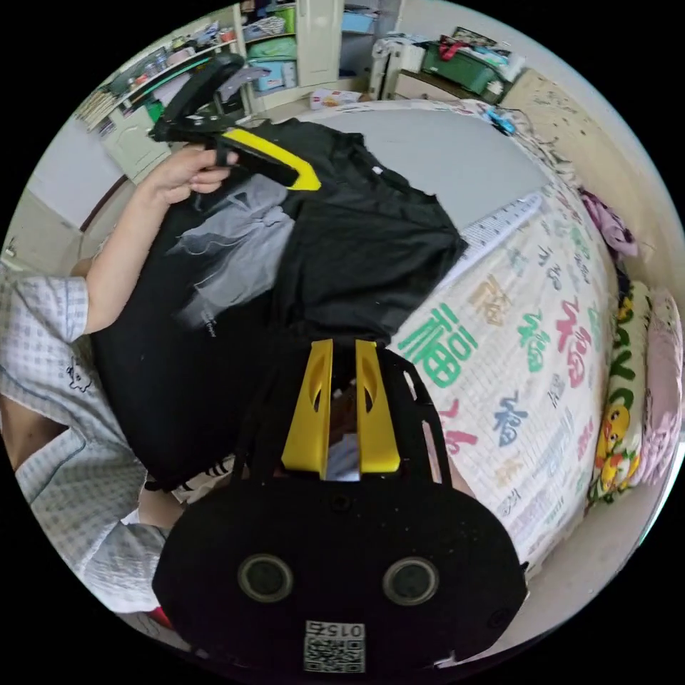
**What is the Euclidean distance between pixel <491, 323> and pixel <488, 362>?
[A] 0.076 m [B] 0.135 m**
[A]

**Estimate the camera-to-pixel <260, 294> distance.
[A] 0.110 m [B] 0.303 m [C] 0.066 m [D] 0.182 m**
[B]

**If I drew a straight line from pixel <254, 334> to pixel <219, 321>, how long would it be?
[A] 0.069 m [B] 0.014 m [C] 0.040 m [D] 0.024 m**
[A]

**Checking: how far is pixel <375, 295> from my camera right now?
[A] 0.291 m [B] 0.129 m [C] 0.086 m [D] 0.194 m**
[A]

